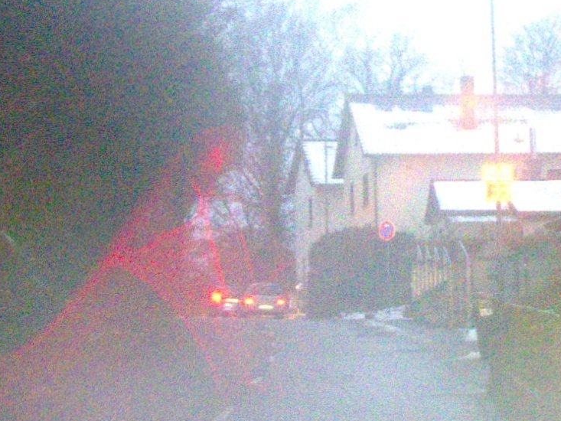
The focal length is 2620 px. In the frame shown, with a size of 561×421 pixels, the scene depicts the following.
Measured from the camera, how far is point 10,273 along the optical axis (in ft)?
126

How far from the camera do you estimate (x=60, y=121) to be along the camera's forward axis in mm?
43183

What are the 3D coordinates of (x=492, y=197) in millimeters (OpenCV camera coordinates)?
(4476, -265, 55313)

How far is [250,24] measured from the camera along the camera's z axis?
39.1 meters

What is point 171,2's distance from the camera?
105 ft

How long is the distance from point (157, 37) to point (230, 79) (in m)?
7.60

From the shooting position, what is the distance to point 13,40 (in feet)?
103

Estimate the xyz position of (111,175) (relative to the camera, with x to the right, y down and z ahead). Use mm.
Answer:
(-3852, -785, 59805)

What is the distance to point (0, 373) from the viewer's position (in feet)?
105

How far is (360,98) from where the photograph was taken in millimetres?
55340

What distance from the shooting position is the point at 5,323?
112ft

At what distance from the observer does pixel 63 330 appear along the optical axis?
3887 cm

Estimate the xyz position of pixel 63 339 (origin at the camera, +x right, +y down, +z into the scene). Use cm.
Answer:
(-320, 190, 3881)
